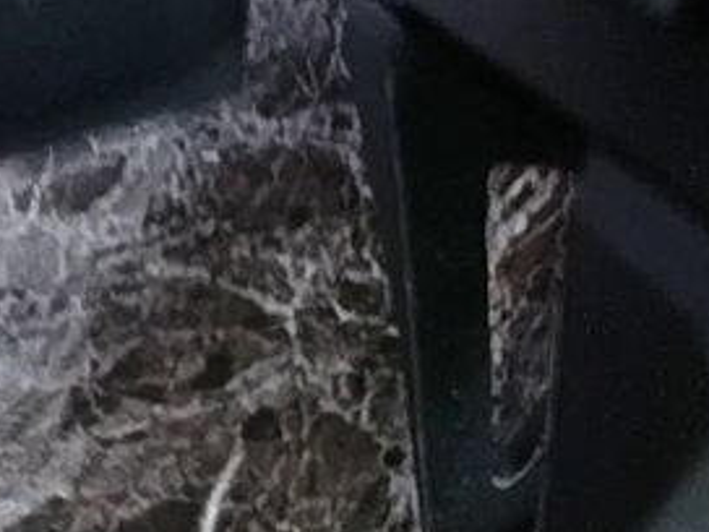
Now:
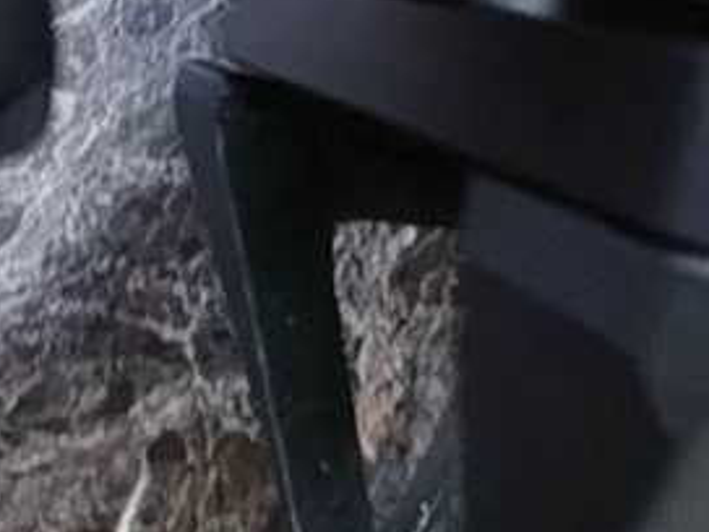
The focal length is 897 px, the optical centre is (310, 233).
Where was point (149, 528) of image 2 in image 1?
[240, 505]
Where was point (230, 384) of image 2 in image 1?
[330, 365]
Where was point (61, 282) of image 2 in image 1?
[163, 243]
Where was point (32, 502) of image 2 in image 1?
[123, 470]
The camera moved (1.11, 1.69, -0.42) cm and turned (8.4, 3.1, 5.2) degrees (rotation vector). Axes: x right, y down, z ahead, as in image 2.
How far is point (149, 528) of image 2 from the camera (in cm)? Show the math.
In image 1: (240, 505)
Lens distortion: too large to triangulate
Depth ≈ 12.8 cm
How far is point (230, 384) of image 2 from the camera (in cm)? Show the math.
In image 1: (330, 365)
Lens distortion: small
With the camera's turn undone = (330, 365) rotated by (-8.4, -3.1, -5.2) degrees = (300, 503)
Parallax in y = 503 − 384 = 119 px
Pixels from centre = 503 − 233 = 270 px
Depth = (focal length × move down − pixels from centre × move ahead) / parallax = (897 × 1.69 − 270 × (-0.42)) / 119 = (1515.93 − (-113.4)) / 119 = 1629.33 / 119 = 13.7 cm
